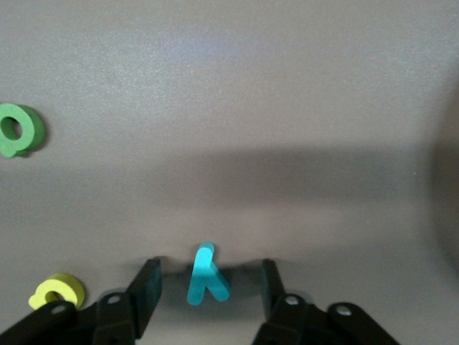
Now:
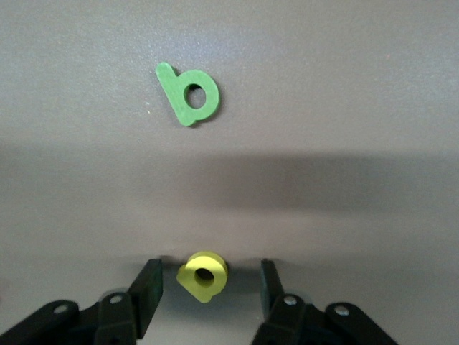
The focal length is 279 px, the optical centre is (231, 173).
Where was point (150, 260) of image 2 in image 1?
on the gripper
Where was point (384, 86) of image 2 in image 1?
[193, 99]
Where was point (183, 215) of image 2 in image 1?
[32, 241]
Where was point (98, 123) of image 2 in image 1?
out of view
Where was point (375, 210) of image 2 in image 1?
[209, 218]
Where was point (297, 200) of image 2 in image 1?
[134, 215]
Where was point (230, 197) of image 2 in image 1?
[72, 219]
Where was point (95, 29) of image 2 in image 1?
out of view
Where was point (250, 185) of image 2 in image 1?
[88, 205]
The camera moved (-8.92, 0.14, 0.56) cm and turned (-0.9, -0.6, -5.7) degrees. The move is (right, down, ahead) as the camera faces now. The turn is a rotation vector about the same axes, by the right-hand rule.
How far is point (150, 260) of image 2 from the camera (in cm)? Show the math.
Same point in image 1: it moves with the camera, so can't triangulate
Estimated depth ~ 15.3 cm
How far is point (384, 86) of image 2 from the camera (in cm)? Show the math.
Same point in image 1: (193, 99)
Lens distortion: small
Corrected for the turn = (193, 99) rotated by (0.9, 0.6, 5.7) degrees = (204, 91)
Parallax in x = 204 - 384 = -180 px
Pixels from centre = 204 - 231 = -27 px
Depth = (focal length * move right - pixels from centre * move ahead) / parallax = (279 * (-8.92) - (-27) * 0.56) / (-180) = (-2488.68 - (-15.12)) / (-180) = -2473.56 / (-180) = 13.7 cm
